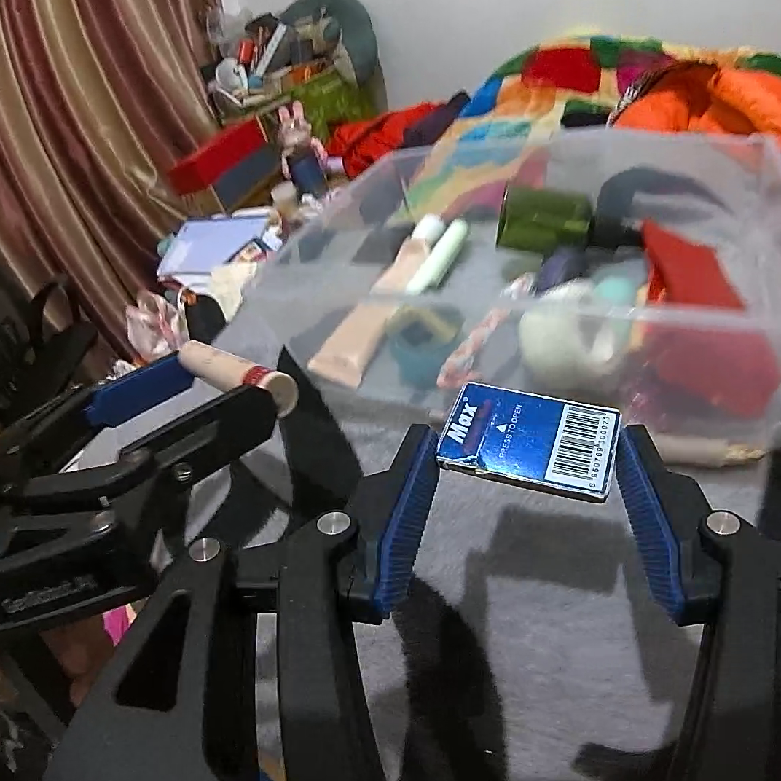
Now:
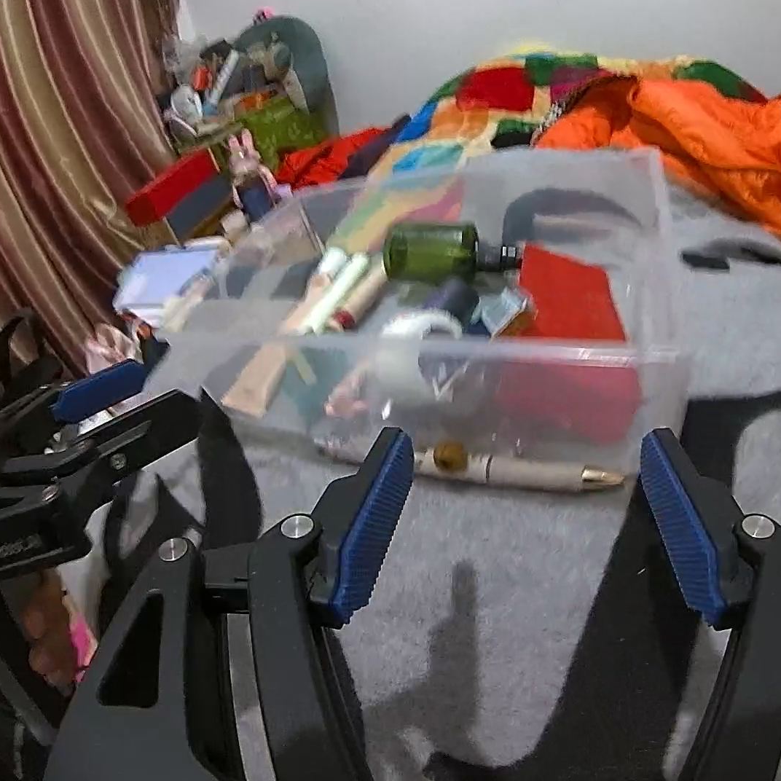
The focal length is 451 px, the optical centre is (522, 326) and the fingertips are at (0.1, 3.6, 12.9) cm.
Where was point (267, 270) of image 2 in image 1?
[343, 236]
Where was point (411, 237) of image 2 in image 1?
[524, 204]
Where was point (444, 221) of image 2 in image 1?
[544, 192]
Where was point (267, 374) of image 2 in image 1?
[361, 343]
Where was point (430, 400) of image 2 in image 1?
[586, 371]
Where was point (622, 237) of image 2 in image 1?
[726, 219]
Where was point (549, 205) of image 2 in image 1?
[648, 184]
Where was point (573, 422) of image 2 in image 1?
[717, 396]
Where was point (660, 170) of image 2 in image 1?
out of view
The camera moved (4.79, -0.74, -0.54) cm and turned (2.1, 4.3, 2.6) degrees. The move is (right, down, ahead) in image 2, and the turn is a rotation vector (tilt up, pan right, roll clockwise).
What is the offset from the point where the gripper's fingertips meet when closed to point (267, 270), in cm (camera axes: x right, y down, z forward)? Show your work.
Same point in image 1: (343, 236)
Lens distortion: too large to triangulate
Estimated depth: about 27.2 cm
Right of the camera: about -17.5 cm
Down from the camera: about -3.8 cm
Offset = (right, down, depth) - fingertips = (-17.5, -3.8, 27.2) - (0.1, 3.6, 12.9) = (-17.6, -7.4, 14.3) cm
Between the fingers? no
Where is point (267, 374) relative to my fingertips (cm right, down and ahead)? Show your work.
Same point in image 1: (361, 343)
Lens distortion: too large to triangulate
Estimated depth: about 17.8 cm
Right of the camera: about -11.4 cm
Down from the camera: about 2.2 cm
Offset = (right, down, depth) - fingertips = (-11.4, 2.2, 17.8) - (0.1, 3.6, 12.9) = (-11.5, -1.4, 4.9) cm
Between the fingers? no
